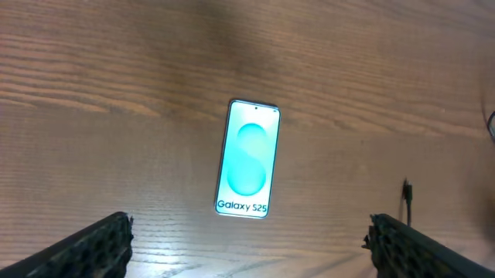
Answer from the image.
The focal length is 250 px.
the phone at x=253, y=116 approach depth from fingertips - 24.0 centimeters.
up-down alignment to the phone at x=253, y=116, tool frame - 4.7 centimeters down.
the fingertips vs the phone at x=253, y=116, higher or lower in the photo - Lower.
